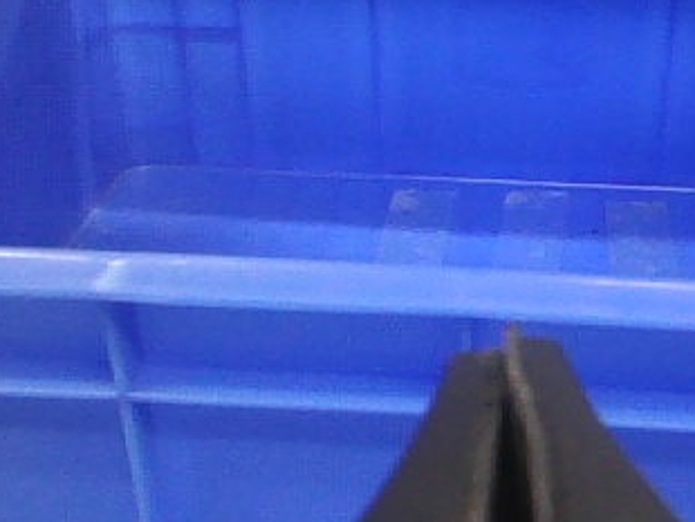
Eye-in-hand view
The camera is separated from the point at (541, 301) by 20.8 centimeters.
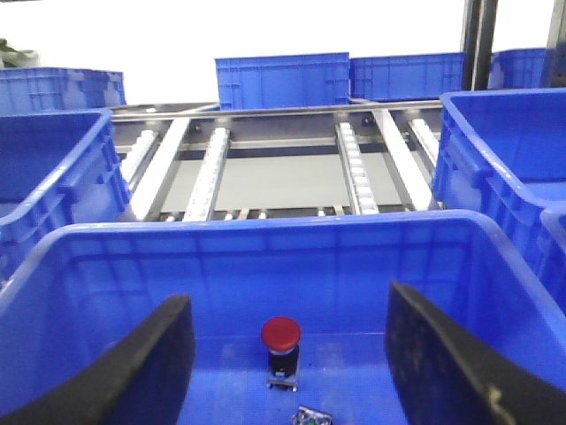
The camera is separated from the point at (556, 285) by 39.9 centimeters.
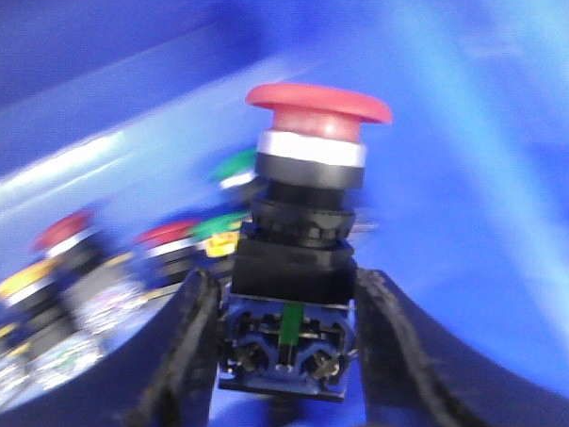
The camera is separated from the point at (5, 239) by 31.8 centimeters.
